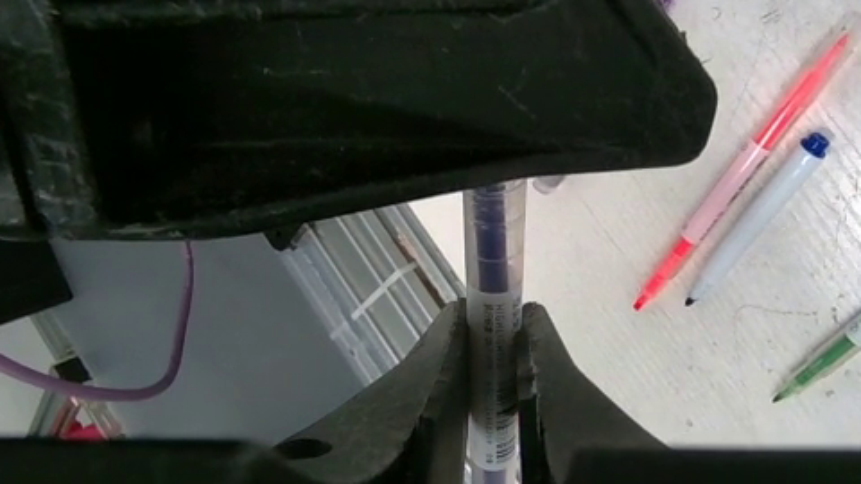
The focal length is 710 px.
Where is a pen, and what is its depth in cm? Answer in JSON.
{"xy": [808, 156], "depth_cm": 24.2}
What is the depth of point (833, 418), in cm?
27.5
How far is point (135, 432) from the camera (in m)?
0.726
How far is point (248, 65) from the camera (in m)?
0.077
